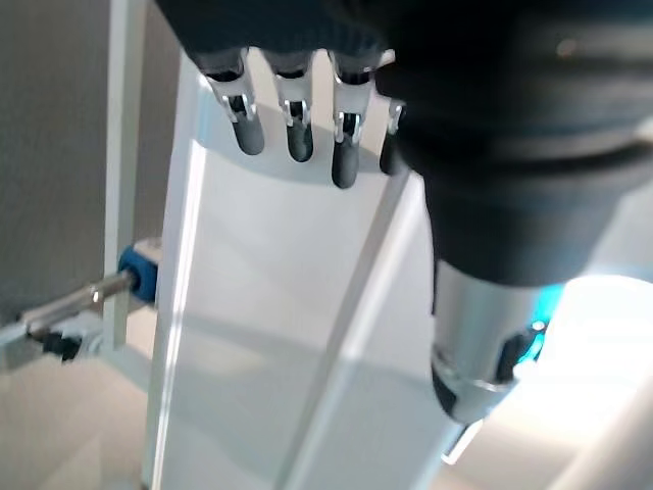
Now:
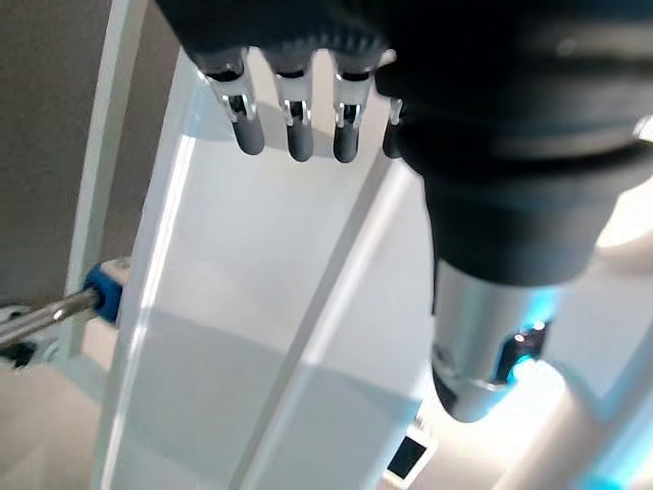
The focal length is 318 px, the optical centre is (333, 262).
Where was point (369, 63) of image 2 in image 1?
on the gripper
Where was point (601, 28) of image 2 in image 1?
on the gripper
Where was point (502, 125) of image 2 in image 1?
on the gripper
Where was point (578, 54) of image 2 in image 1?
on the gripper
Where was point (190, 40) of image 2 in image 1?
on the gripper
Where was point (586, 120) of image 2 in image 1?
on the gripper
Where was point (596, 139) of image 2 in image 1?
on the gripper
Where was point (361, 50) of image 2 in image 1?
on the gripper
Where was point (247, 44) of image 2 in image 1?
on the gripper
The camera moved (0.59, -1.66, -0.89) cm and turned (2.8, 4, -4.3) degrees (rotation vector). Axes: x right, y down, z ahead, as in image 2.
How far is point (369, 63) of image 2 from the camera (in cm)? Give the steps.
Match in image 1: it moves with the camera, so can't triangulate
Depth ~ 10.7 cm
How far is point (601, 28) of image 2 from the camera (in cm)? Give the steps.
Match in image 1: it moves with the camera, so can't triangulate
Depth ~ 3.8 cm
